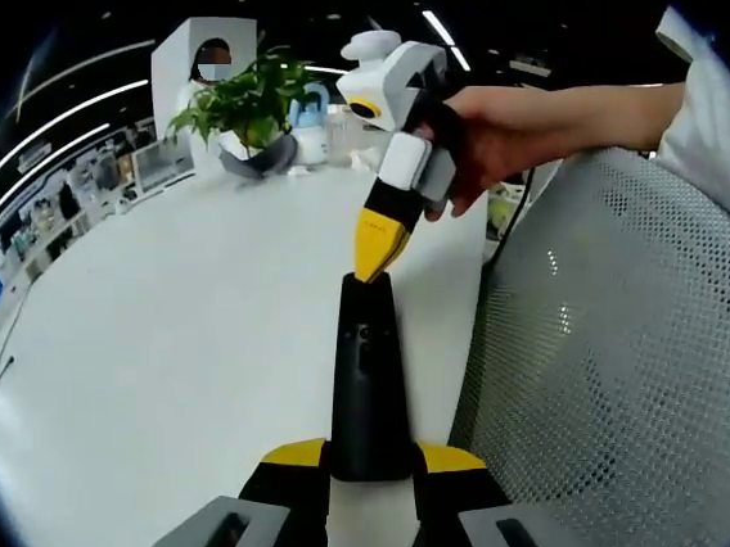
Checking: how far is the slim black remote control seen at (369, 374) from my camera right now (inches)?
5.0 inches
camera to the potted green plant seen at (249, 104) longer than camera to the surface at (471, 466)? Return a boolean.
true
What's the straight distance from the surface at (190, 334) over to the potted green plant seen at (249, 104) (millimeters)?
527 millimeters
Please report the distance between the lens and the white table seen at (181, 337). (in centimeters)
17.9 centimeters
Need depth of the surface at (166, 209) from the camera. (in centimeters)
48.5 centimeters
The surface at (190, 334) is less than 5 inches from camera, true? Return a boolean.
false
